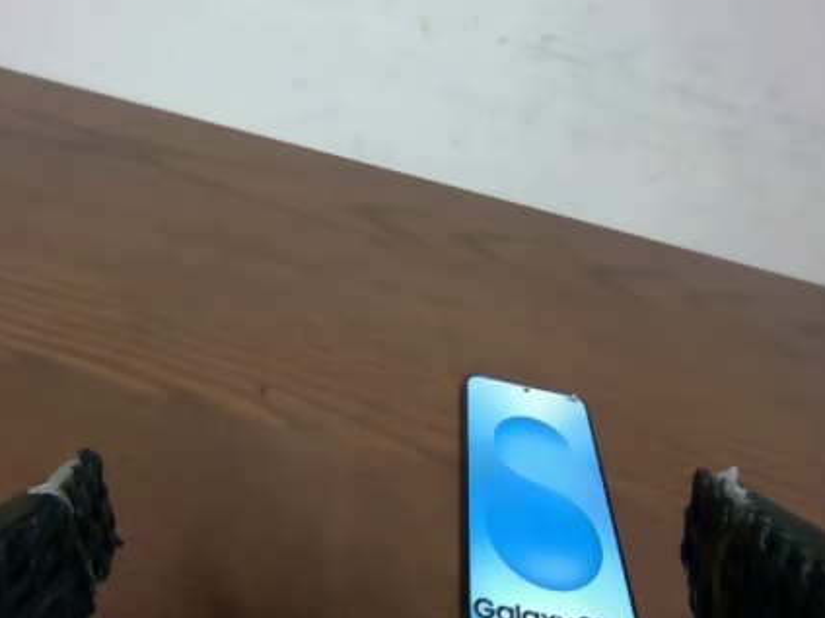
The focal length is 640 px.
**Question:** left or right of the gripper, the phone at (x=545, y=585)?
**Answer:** right

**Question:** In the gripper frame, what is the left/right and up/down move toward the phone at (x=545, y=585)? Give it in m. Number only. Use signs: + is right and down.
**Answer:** [0.060, 0.158]

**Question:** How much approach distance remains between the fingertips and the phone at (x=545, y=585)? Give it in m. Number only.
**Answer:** 0.113

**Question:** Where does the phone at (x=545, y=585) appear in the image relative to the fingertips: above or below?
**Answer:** below

